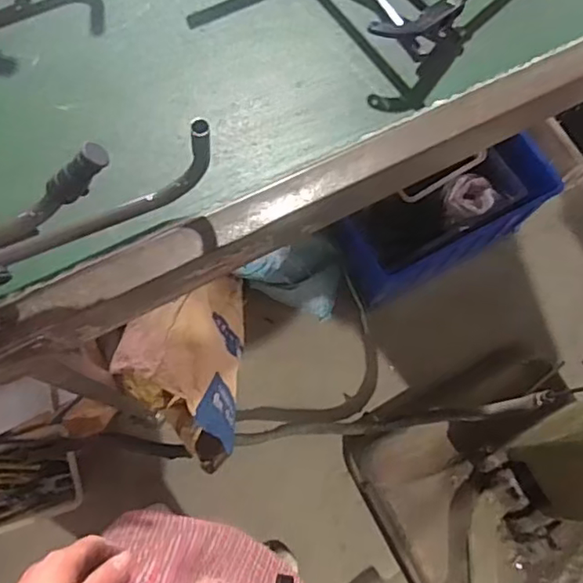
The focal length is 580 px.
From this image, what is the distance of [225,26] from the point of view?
78.1cm

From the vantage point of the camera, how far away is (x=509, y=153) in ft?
4.349

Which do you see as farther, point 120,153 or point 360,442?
point 360,442

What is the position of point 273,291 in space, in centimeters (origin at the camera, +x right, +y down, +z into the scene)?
(-4.3, -0.5, 140.9)

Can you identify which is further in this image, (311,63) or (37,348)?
(311,63)

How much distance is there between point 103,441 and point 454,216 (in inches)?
37.98

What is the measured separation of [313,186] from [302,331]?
81.3cm

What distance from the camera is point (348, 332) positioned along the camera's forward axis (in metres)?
1.479

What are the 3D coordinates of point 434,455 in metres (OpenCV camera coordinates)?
(0.317, 0.359, 1.307)

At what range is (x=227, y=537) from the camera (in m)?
0.798

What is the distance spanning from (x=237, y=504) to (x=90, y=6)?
1.019 m

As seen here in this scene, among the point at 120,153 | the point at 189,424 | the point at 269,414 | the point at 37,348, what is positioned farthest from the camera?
the point at 269,414

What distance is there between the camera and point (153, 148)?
2.356 ft

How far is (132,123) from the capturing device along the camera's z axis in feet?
2.406

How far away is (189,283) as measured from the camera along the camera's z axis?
70.6cm

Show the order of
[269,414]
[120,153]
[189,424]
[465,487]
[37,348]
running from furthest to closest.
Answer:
1. [269,414]
2. [465,487]
3. [189,424]
4. [120,153]
5. [37,348]

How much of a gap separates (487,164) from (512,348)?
47.1 cm

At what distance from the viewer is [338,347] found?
1.474 meters

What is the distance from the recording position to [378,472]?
4.382 ft

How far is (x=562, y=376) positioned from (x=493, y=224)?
41.7 centimetres

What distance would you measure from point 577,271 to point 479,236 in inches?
12.59

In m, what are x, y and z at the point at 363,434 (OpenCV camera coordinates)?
(0.167, 0.322, 1.350)

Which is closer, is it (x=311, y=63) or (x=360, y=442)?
(x=311, y=63)
